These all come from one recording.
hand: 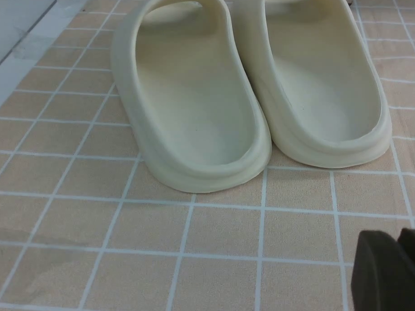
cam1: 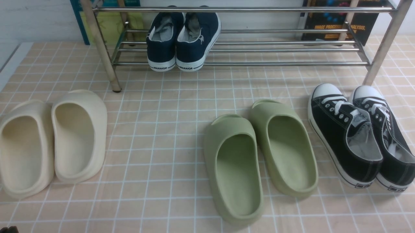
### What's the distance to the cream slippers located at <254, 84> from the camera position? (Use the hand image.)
0.338 m

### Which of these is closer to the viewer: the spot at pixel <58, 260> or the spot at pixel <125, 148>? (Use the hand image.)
the spot at pixel <58, 260>

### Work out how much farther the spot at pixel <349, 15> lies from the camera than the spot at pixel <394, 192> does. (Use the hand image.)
0.064 m

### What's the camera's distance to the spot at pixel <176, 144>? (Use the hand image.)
0.292 m

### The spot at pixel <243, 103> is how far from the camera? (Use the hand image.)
0.304 m

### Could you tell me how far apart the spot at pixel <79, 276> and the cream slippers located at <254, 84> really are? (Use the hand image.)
0.197 m

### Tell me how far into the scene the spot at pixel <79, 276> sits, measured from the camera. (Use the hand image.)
0.245 m

